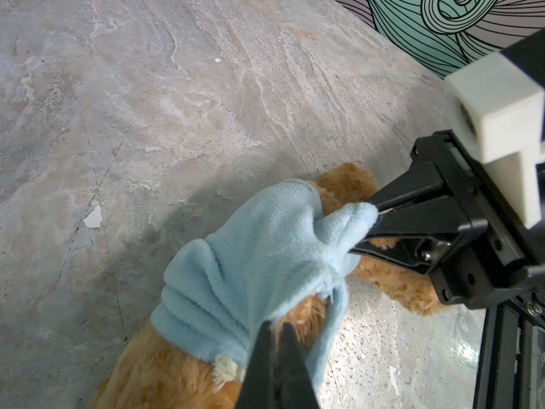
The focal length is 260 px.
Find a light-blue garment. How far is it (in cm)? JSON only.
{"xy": [240, 276], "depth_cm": 15.4}
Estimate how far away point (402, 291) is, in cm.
21.2
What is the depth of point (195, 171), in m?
0.284
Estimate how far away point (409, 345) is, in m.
0.265
